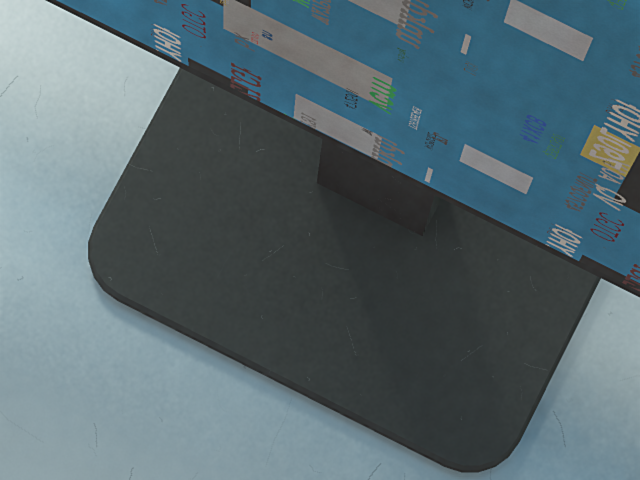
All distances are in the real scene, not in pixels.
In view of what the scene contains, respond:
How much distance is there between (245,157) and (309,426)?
0.129 m

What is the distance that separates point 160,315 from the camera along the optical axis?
1307mm

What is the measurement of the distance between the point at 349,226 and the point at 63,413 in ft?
0.516

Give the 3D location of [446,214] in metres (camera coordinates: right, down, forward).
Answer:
(0.059, -0.012, 1.322)

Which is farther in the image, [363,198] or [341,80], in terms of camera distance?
[363,198]

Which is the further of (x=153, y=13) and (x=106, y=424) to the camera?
(x=106, y=424)

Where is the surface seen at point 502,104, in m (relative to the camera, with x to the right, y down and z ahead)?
(0.067, -0.050, 1.044)

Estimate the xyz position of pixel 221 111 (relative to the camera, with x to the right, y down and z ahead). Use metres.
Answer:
(-0.046, -0.060, 1.330)

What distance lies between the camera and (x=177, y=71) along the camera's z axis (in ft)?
4.409

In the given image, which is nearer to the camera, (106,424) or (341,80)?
(341,80)

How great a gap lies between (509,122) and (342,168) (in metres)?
0.226

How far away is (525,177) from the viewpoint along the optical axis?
111.5 centimetres

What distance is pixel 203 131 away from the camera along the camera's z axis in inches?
52.26

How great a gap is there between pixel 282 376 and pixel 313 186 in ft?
0.298

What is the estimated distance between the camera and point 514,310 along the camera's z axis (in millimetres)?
1313

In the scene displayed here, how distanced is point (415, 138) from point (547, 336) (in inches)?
7.98

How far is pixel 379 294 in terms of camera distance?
1.312m

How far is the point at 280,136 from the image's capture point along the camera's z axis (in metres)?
1.328

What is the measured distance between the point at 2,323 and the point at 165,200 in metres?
0.094

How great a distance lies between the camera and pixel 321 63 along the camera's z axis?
3.629 ft

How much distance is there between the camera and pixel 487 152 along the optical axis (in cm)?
110.9
